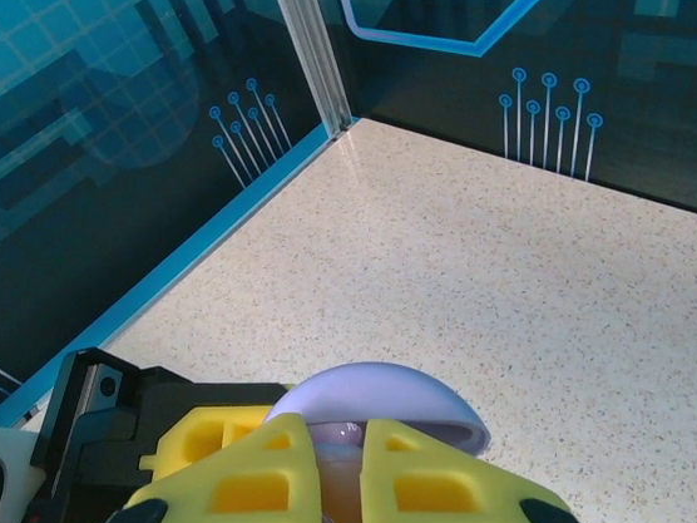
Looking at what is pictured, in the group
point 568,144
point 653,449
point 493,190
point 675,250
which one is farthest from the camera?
point 493,190

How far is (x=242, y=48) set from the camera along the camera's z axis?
0.703 metres

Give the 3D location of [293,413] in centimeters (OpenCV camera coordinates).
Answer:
(-1.0, 2.9, 9.2)

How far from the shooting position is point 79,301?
0.672 m

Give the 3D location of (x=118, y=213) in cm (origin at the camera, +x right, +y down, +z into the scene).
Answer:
(-31.8, -6.6, 66.6)

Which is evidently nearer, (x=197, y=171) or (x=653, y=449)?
(x=653, y=449)

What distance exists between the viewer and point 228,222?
2.506ft

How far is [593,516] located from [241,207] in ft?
1.990

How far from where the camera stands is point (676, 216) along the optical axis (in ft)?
1.790

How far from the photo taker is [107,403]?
15.0 centimetres

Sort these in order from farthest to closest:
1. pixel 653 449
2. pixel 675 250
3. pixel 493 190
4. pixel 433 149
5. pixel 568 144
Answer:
1. pixel 433 149
2. pixel 493 190
3. pixel 568 144
4. pixel 675 250
5. pixel 653 449

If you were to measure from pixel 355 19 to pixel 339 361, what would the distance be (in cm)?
48.1

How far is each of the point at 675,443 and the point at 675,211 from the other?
0.267 meters

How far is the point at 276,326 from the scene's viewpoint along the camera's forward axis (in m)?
0.592

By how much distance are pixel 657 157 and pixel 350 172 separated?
0.392 m

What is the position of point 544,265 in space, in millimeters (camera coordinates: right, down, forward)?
(217, 4, 549)

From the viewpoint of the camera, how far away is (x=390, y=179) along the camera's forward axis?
0.710 m

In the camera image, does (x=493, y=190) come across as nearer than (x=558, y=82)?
No

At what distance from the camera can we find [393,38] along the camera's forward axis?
0.673 m

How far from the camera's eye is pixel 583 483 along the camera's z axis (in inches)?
15.93

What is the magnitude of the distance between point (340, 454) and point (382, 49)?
2.275 feet

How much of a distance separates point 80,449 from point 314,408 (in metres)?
0.083
